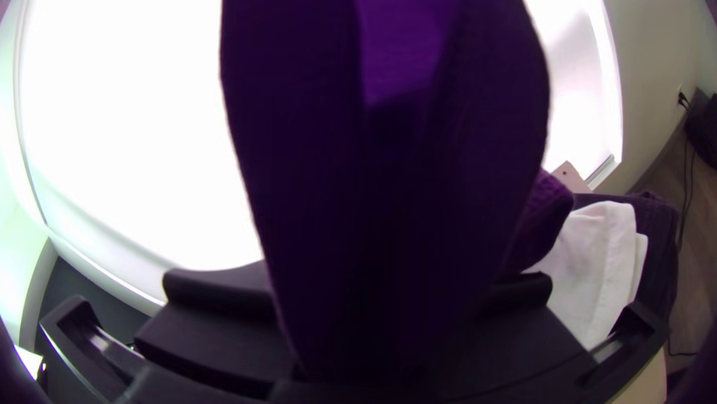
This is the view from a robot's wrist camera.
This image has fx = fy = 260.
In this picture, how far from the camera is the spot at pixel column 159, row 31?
The camera sees the spot at pixel column 159, row 31 at a depth of 10.0 inches.

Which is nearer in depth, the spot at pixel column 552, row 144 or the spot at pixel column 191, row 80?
Of the spot at pixel column 552, row 144 and the spot at pixel column 191, row 80, nearest the camera position is the spot at pixel column 191, row 80.

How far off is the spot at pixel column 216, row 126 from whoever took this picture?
Along the camera's viewing axis, the spot at pixel column 216, row 126 is 15.0 inches out.

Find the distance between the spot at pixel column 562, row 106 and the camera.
The spot at pixel column 562, row 106 is at a depth of 16.1 inches.

